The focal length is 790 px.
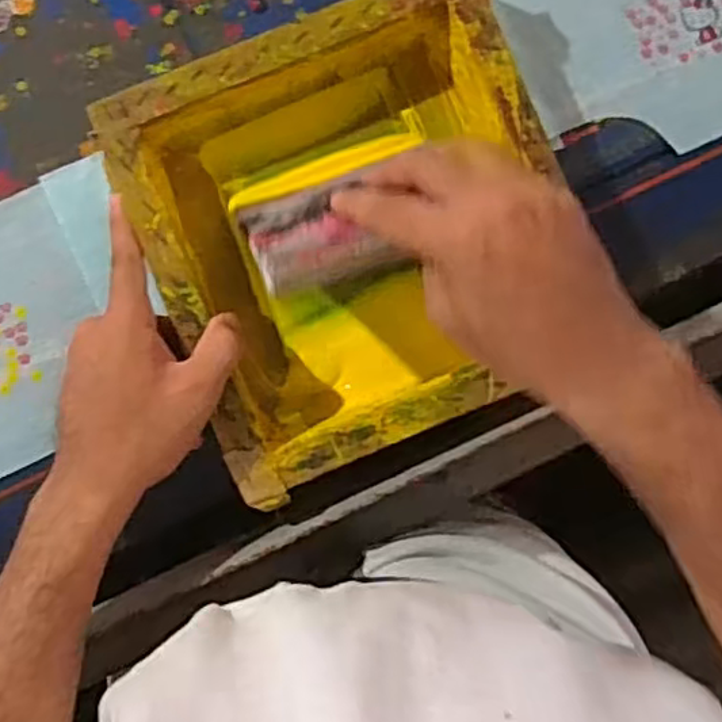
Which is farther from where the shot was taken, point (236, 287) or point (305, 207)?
point (236, 287)

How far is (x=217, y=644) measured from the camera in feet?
1.315

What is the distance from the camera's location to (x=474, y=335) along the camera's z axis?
383mm

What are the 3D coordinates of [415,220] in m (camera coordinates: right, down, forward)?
(0.025, -0.068, 0.378)

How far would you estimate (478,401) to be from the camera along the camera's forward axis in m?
0.468

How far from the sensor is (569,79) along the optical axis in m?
0.506

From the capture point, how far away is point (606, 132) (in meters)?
0.520

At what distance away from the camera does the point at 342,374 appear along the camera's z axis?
0.495m

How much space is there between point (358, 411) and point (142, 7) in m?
0.281

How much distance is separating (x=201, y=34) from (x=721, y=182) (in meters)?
0.348

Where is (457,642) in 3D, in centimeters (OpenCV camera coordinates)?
(3.8, 11.8, 37.7)

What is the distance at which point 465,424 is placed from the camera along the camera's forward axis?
1.609 feet

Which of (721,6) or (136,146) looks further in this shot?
(721,6)

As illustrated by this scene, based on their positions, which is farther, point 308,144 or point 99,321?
point 308,144

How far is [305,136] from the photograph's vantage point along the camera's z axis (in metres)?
0.484

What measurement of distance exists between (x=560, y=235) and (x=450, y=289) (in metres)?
0.055

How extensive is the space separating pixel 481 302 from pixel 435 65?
19.9cm

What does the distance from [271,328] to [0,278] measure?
0.170m

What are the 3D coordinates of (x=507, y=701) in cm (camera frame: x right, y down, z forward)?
(5.1, 12.2, 33.0)

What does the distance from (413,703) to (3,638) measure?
19.7 cm

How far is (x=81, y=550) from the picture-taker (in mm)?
403
